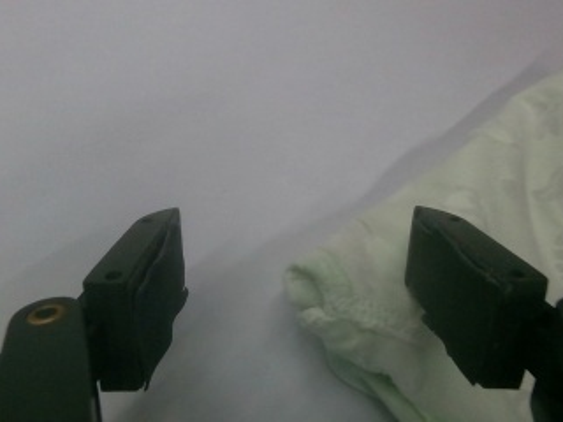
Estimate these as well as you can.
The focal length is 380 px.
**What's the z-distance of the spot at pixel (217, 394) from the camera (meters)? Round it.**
0.10 m.

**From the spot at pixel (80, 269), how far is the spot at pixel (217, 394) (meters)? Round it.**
0.06 m.

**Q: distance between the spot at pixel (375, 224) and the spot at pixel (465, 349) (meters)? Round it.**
0.04 m.

